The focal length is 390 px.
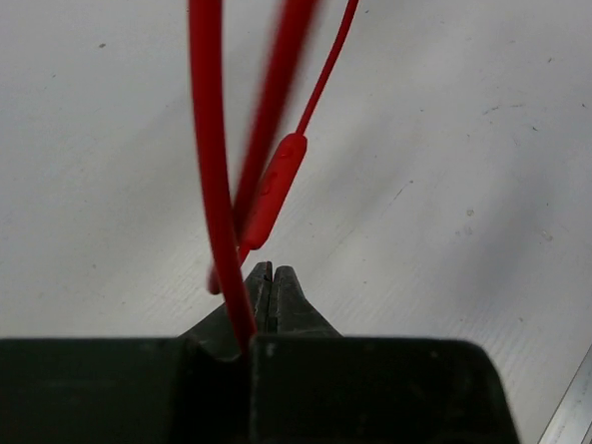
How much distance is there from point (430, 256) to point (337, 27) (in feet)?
0.814

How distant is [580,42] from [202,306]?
0.406m

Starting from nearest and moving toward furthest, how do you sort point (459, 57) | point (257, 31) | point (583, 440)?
point (583, 440) → point (459, 57) → point (257, 31)

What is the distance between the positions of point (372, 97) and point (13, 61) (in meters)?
0.355

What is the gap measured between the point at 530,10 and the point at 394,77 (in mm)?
162

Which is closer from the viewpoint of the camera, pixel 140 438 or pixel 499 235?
pixel 140 438

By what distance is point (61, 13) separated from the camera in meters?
0.416

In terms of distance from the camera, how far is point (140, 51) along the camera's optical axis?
1.261 feet

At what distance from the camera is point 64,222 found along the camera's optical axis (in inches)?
11.87

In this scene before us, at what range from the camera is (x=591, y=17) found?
377 mm

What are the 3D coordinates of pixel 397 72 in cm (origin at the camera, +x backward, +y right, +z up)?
(-35.7, 9.2, 13.5)

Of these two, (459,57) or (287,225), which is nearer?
(287,225)

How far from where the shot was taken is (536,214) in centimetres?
28.8

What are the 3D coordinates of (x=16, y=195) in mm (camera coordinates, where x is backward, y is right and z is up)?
(-314, -229, 22)

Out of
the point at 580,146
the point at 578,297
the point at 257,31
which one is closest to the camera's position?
the point at 578,297

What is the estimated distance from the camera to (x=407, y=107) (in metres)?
0.338

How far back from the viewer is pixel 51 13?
41.7 centimetres

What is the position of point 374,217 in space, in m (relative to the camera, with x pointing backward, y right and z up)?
(-0.293, 0.059, 0.004)

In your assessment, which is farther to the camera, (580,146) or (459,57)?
(459,57)

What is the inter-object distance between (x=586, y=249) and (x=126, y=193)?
0.344 m

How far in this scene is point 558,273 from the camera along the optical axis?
267 mm

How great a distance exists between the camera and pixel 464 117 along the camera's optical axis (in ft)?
1.085

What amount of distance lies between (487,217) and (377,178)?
85mm
